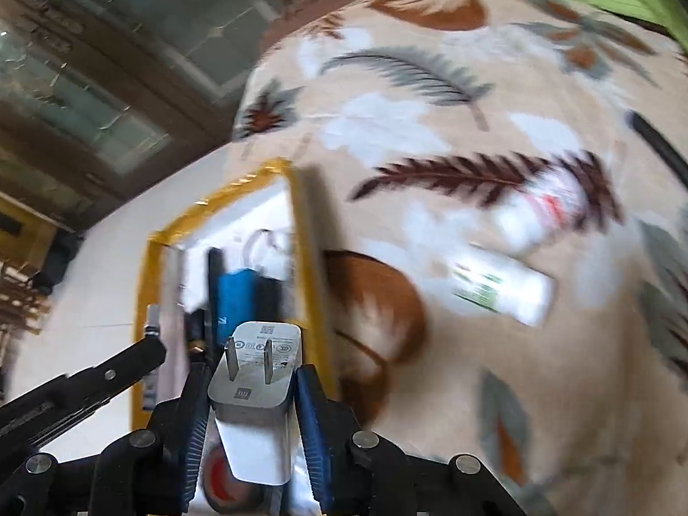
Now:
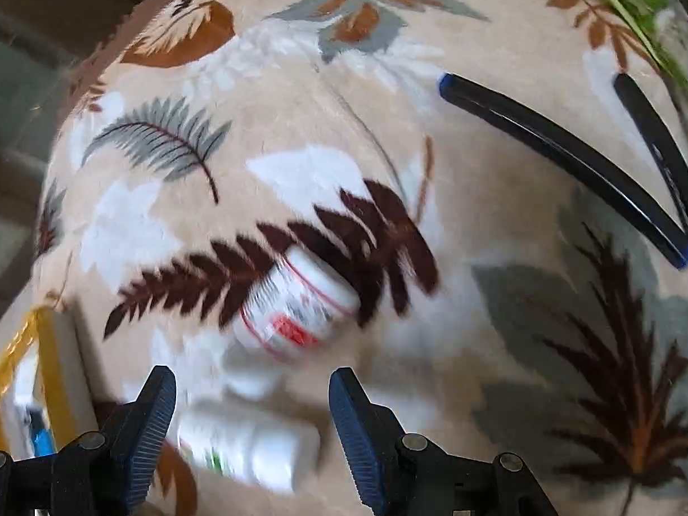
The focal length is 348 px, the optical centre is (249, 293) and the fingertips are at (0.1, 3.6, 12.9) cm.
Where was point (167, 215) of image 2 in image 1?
[436, 127]
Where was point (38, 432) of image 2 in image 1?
[224, 275]
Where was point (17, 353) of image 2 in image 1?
[233, 195]
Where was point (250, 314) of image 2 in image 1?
[511, 204]
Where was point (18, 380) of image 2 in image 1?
[212, 225]
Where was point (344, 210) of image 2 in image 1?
[572, 162]
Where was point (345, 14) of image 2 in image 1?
[574, 47]
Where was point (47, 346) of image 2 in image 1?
[295, 188]
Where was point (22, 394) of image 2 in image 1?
[213, 237]
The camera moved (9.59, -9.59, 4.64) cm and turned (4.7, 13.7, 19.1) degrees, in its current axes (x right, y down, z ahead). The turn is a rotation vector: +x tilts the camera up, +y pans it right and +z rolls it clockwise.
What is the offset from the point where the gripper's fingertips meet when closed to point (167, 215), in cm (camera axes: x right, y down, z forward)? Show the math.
Same point in image 1: (436, 127)
Lens distortion: too large to triangulate
Depth by eye: about 21.5 cm
Right of the camera: about -5.3 cm
Down from the camera: about -5.0 cm
Offset = (right, down, depth) - fingertips = (-5.3, -5.0, 21.5) - (0.1, 3.6, 12.9) = (-5.4, -8.6, 8.6) cm
Between the fingers? no
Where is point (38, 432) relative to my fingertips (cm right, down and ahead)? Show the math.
Same point in image 1: (224, 275)
Lens distortion: too large to triangulate
Depth by eye: about 25.7 cm
Right of the camera: about -19.4 cm
Down from the camera: about 12.8 cm
Offset = (right, down, depth) - fingertips = (-19.4, 12.8, 25.7) - (0.1, 3.6, 12.9) = (-19.5, 9.2, 12.8) cm
Between the fingers? no
